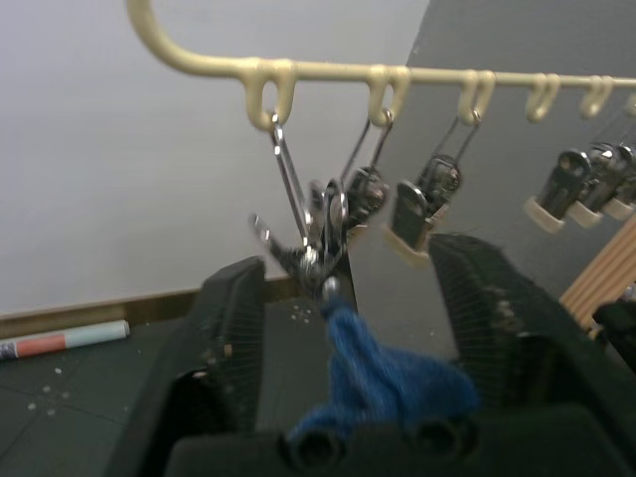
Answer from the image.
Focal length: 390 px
**Does the surface at [208, 373] lie beyond 0.1 metres of the camera? (Y/N)**
N

**Does the surface at [433, 240] lie beyond 0.21 metres of the camera? (Y/N)**
N

**Does the surface at [398, 397] lie beyond 0.06 metres of the camera? (Y/N)**
Y

**Does the surface at [375, 352] lie beyond 0.2 metres of the camera? (Y/N)**
N

**Does the surface at [603, 380] lie beyond 0.03 metres of the camera? (Y/N)**
Y

